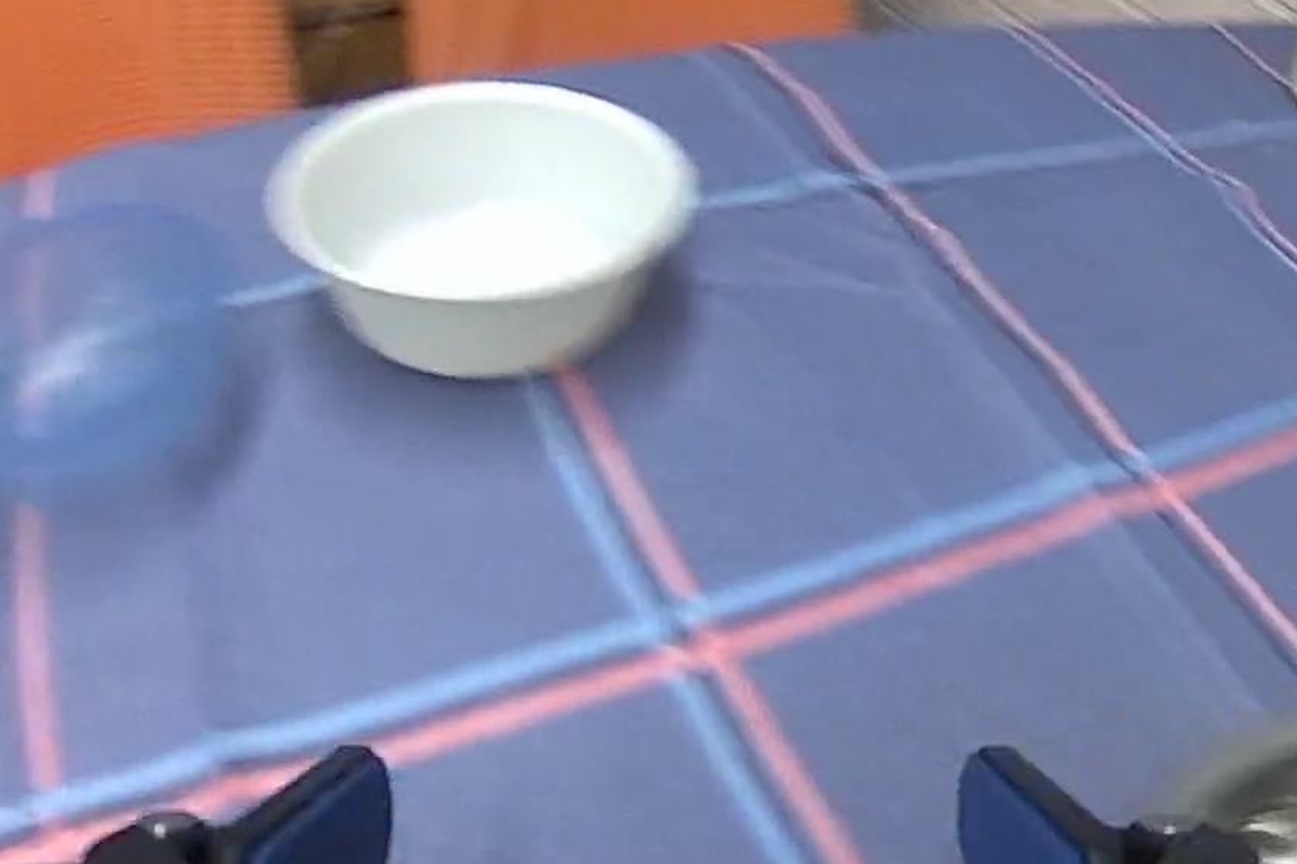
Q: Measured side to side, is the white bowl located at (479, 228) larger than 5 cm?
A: yes
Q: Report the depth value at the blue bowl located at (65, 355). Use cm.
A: 31.4 cm
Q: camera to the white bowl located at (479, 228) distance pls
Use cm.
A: 35.1 cm
